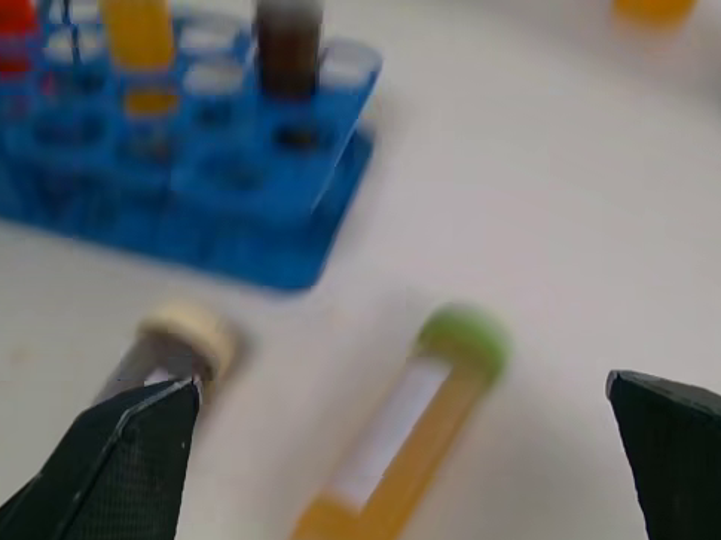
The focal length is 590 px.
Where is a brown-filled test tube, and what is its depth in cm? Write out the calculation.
Pixel: (287, 23)
Endpoints: (257, 50), (318, 50)
Apparent span = 318 − 257 = 61 px
Physical span ≈ 2.6 cm
Distance = focal length × physical span ÷ apparent span = 590 × 2.6 ÷ 61 = 25.1 cm
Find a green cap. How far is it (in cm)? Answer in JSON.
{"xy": [466, 330], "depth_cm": 21.8}
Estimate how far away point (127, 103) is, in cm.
25.4
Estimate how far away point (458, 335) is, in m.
0.216
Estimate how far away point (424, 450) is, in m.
0.196
